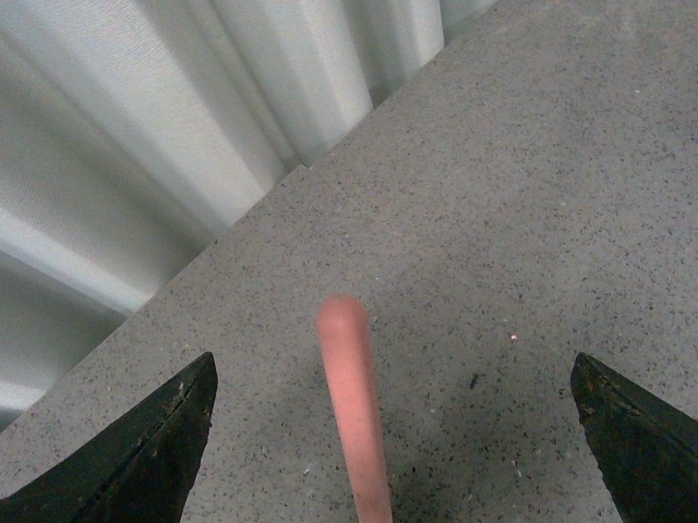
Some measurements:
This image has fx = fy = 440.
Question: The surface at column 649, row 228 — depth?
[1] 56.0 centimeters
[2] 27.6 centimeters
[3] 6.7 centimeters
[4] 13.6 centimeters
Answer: [2] 27.6 centimeters

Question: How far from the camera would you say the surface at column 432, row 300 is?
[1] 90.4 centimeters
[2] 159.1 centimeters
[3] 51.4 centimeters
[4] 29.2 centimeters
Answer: [4] 29.2 centimeters

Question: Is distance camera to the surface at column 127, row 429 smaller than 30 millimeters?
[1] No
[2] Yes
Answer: [1] No

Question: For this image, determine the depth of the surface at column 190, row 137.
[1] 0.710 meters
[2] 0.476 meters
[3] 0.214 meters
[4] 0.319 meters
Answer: [4] 0.319 meters

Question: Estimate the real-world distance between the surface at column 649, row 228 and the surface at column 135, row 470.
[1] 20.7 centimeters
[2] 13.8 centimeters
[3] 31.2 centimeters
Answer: [3] 31.2 centimeters

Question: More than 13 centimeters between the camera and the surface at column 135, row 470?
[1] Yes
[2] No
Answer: [2] No

